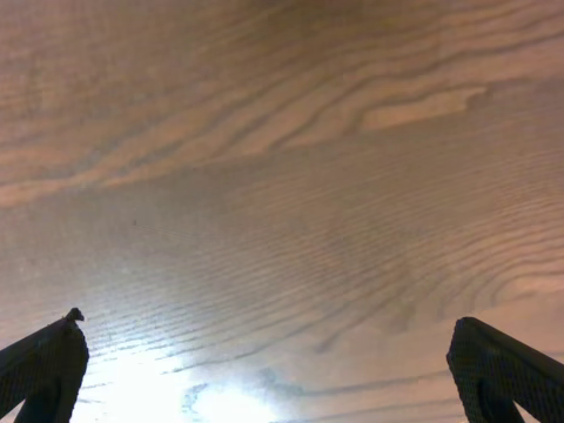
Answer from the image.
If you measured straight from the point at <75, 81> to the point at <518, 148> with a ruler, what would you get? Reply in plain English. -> The distance is about 38.8 centimetres.
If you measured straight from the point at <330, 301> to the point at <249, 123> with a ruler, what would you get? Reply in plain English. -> The distance is about 16.8 centimetres.
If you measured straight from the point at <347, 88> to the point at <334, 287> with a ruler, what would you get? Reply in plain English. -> The distance is about 17.2 centimetres.
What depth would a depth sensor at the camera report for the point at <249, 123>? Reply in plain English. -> I'd say 31.9 centimetres.
